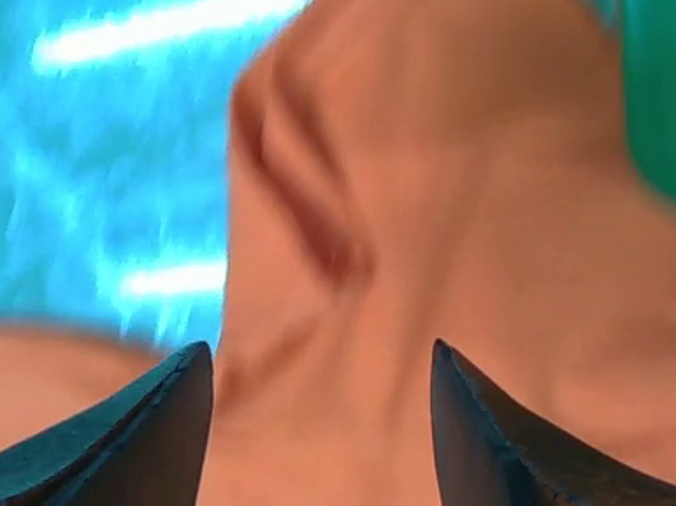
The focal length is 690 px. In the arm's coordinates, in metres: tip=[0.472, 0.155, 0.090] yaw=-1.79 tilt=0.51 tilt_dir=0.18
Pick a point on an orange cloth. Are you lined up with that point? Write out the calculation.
Orange cloth: at (436, 183)
Spot straight below the gripper: (378, 243)
Offset right in the image ≈ 0.017 m
Offset up in the image ≈ 0.020 m
Image right, in the arm's axes = (cos(yaw), sin(yaw)) = (cos(-1.79), sin(-1.79)) = (-0.217, -0.976)
Image up, in the arm's axes = (-sin(yaw), cos(yaw)) = (0.976, -0.217)
Move = offset right × image right + offset up × image up = 0.017 × (-0.217, -0.976) + 0.020 × (0.976, -0.217) = (0.016, -0.021) m
New position = tip + move = (0.472, 0.155) + (0.016, -0.021) = (0.488, 0.134) m
Distance to move = √(0.016² + (-0.021)²) = 0.026 m
Lined up (within 0.02 m)? 0.026 ≥ 0.02, so no
